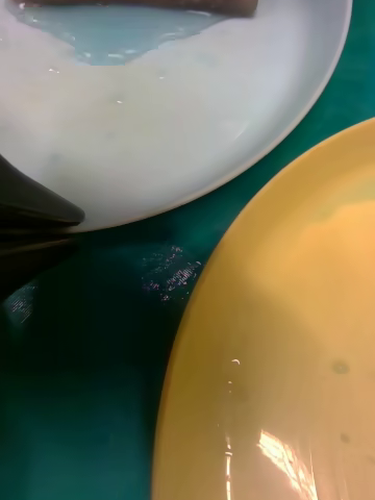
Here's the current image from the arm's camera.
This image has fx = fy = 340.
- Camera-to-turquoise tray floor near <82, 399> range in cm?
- Looks like 9.8 centimetres.
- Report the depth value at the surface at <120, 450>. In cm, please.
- Around 9.5 centimetres.
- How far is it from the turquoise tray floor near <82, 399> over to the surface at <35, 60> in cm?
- approx 11.9 centimetres
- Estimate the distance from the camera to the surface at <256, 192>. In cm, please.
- Its depth is about 11.0 centimetres.
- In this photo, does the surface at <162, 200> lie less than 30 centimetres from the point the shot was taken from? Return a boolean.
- true
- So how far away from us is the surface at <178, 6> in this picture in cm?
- Roughly 12.6 centimetres.
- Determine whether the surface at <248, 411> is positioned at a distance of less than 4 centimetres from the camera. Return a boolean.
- false
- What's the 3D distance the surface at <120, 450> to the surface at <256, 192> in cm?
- The distance is about 8.5 centimetres.
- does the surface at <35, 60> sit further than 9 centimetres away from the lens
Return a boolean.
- true
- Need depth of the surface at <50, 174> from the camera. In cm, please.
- Maybe 11.2 centimetres.
